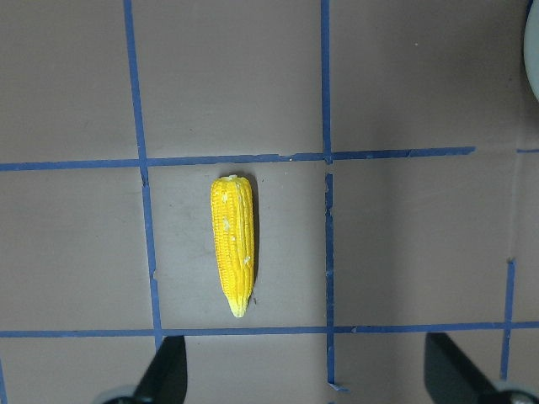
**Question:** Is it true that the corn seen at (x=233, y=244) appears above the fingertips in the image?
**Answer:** Yes.

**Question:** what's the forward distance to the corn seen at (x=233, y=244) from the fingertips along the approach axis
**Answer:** Something like 31.1 centimeters.

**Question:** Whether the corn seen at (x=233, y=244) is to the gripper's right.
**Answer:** No

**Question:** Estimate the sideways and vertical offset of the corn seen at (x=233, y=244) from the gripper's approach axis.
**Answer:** It's 6.1 centimeters to the left and 2.7 centimeters down.

